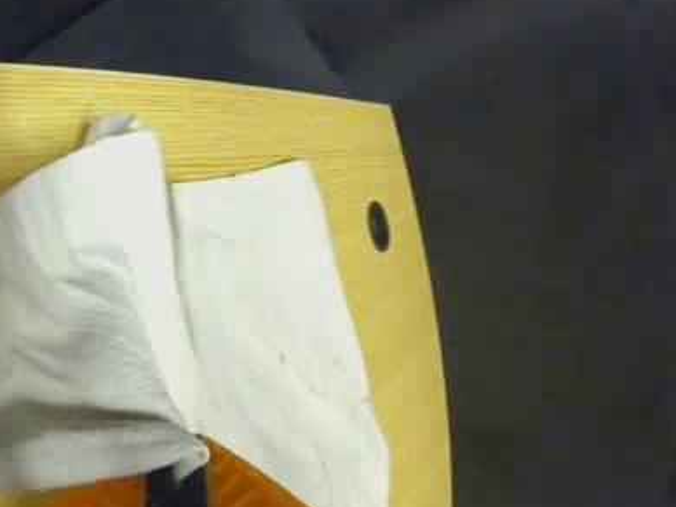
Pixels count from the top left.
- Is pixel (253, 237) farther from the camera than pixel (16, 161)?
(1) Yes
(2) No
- 1
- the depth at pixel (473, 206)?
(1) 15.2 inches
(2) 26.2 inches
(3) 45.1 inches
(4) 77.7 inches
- 2
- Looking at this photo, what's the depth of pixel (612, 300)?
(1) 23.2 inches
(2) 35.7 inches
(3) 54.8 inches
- 1
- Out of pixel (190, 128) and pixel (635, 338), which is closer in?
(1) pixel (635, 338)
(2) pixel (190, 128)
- 2
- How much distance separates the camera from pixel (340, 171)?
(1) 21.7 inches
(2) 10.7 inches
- 1
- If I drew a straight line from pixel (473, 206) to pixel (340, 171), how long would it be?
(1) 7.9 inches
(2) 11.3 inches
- 1
